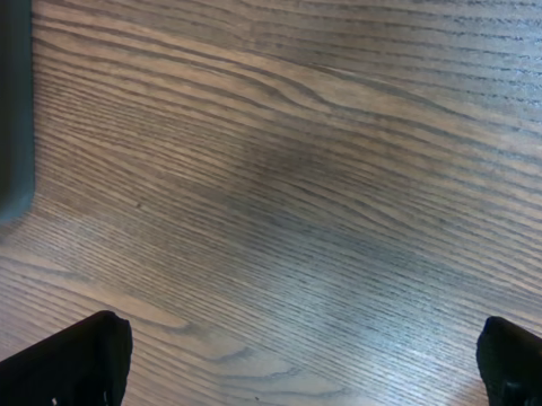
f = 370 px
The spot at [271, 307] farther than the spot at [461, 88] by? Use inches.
2.5in
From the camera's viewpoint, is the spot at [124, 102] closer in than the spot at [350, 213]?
No
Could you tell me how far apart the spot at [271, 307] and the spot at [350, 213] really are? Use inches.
2.9in
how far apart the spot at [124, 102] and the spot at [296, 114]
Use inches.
3.9in
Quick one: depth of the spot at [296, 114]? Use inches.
6.9in
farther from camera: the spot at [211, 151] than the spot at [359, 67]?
Yes
